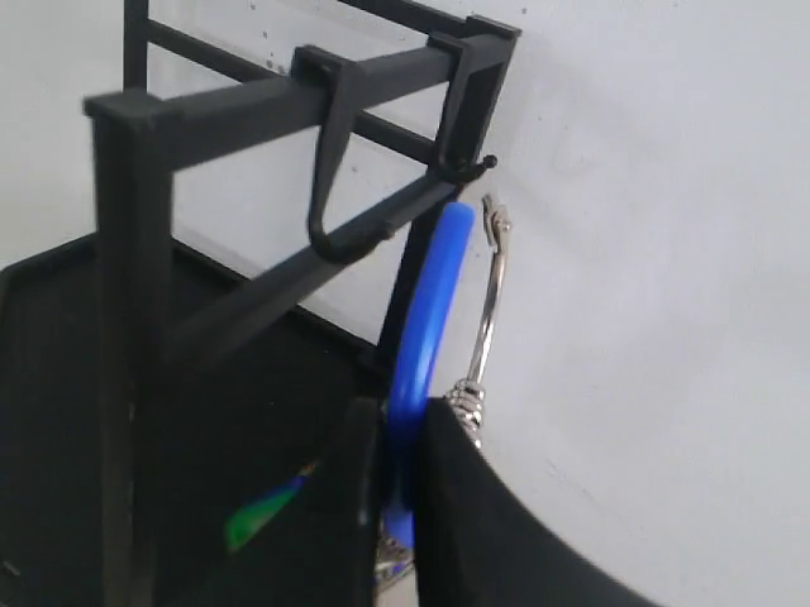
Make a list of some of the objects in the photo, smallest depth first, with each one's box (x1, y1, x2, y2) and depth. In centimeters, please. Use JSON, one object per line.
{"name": "black hook", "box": [291, 47, 394, 266], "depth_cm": 16.5}
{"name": "black hook", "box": [428, 33, 497, 191], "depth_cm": 30.1}
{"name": "black metal rack", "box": [0, 0, 648, 607], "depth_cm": 32.0}

